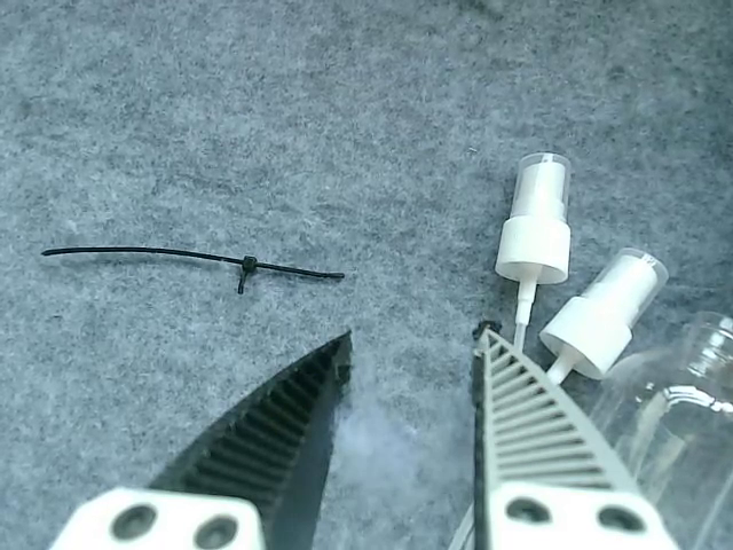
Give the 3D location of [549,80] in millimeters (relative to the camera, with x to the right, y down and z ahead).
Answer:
(70, -73, 197)

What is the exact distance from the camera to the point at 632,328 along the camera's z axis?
6.94 inches

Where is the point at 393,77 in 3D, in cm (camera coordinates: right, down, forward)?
(1.1, -7.6, 20.1)

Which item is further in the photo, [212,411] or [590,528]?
[212,411]

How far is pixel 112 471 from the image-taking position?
0.18 metres

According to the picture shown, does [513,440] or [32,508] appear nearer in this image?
[513,440]

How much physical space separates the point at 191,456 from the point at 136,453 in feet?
0.35

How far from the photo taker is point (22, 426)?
182 mm

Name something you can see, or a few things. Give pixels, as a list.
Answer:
- black cable tie (249, 265)

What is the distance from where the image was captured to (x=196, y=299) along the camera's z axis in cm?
18.8

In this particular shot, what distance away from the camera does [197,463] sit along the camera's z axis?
0.278ft

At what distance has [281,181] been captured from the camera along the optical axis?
19.5 cm

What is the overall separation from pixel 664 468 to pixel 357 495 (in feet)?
0.33

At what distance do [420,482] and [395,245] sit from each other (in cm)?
8.1

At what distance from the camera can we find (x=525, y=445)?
0.10m

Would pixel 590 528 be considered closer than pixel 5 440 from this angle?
Yes

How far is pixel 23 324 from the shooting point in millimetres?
190

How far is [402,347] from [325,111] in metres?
0.10
